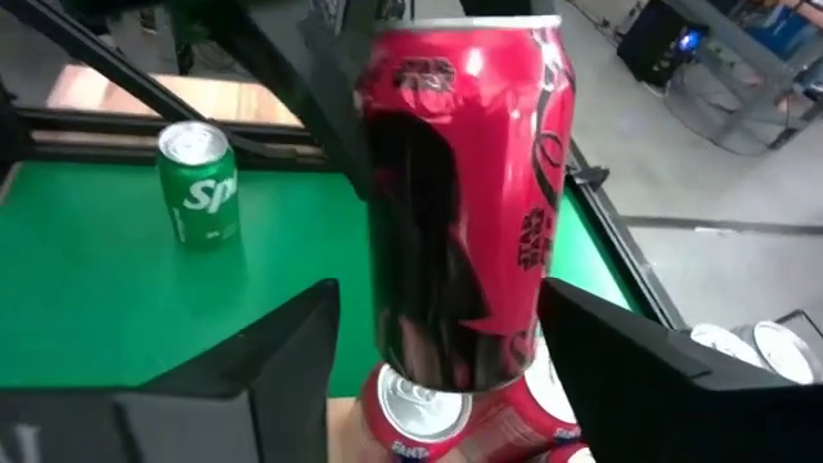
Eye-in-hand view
To be level with the held can near (x=464, y=193), the gripper must still advance 0.9 centimeters.
Aligning the fingers with the held can near (x=464, y=193), as seen in the wrist camera, takes a vertical move of 2.6 centimeters up.
The left-right offset of the held can near (x=464, y=193) with respect to the end effector is 0.4 centimeters to the right.
